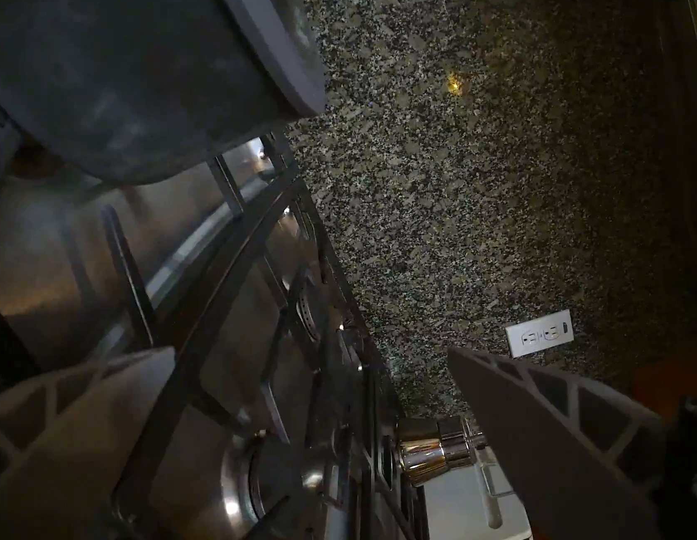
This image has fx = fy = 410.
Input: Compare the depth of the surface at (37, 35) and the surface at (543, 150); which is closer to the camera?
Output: Should be the surface at (37, 35).
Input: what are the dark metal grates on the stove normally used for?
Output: they hold pots and pans above the burners while cooking.
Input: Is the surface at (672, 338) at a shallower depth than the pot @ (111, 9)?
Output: No.
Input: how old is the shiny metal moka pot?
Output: i can't tell its age from a photo.
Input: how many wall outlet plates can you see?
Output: just one
